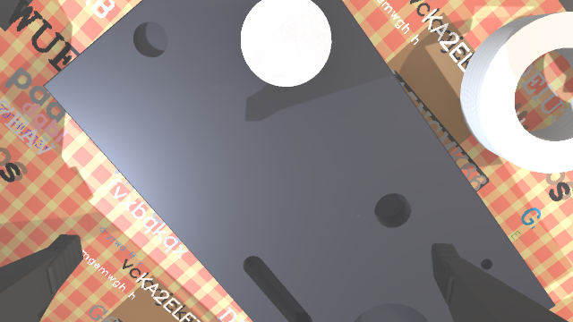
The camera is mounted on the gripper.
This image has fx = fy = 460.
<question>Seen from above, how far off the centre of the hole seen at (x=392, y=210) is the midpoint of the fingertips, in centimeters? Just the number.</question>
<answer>4.8</answer>
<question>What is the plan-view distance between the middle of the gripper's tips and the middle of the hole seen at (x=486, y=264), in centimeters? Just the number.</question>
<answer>9.0</answer>
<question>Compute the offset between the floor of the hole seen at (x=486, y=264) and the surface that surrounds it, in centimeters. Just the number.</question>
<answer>0.4</answer>
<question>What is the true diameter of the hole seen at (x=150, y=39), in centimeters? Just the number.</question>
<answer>1.2</answer>
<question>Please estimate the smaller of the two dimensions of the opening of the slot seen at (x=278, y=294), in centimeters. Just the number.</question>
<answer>0.8</answer>
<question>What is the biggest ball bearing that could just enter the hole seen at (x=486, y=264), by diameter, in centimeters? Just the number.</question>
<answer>0.5</answer>
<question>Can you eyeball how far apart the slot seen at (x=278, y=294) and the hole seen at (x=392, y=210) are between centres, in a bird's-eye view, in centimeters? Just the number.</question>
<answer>5.5</answer>
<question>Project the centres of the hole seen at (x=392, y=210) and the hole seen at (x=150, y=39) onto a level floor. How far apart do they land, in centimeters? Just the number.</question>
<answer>10.6</answer>
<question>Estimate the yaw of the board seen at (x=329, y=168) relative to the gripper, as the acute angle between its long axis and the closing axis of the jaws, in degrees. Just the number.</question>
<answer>52</answer>
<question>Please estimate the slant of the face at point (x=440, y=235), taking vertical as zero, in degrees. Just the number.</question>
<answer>90</answer>
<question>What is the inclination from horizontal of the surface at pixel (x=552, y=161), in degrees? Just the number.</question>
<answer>0</answer>
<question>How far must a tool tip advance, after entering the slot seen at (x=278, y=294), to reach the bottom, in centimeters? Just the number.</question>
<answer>1.3</answer>
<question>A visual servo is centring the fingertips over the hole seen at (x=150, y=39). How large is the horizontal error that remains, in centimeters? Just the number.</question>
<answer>6.6</answer>
